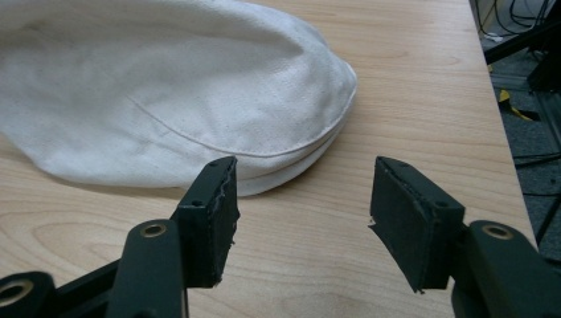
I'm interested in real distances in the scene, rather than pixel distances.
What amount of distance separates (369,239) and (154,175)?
0.125 meters

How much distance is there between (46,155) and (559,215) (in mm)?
1178

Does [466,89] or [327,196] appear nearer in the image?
[327,196]

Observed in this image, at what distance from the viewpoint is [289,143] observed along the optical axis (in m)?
0.156

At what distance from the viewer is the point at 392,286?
137 mm

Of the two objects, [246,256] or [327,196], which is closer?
[246,256]

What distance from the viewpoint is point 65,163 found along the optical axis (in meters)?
0.176

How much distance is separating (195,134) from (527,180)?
111.2 centimetres

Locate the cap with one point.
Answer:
(164,100)

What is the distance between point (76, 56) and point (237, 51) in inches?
3.74

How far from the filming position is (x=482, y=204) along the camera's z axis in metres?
0.161

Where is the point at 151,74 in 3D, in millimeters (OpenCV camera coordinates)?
(-73, -47, 162)

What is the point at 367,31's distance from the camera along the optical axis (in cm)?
28.3

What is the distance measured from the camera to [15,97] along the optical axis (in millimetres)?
171

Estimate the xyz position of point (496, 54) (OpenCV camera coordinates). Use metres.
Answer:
(0.833, -0.398, 1.097)

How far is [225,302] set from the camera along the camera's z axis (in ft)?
0.445

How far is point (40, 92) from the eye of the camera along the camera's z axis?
0.556 ft
